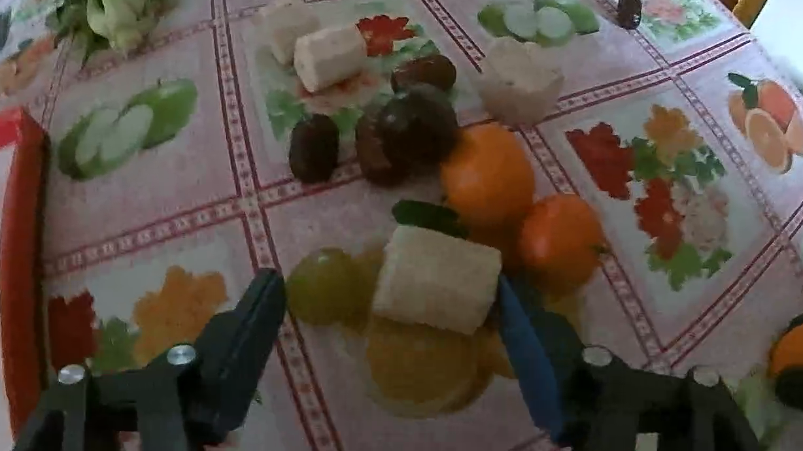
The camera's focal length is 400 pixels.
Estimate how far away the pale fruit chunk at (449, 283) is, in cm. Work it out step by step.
Physical size ≈ 3.4 cm
Edges: (382, 267), (495, 295)
Apparent size = √((495 − 382)² + (295 − 267)²) = 116 px
Depth = focal length × physical size ÷ apparent size = 400 × 3.4 ÷ 116 = 11.7 cm
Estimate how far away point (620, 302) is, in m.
0.130
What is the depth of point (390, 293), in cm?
11.4
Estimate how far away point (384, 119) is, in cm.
12.6
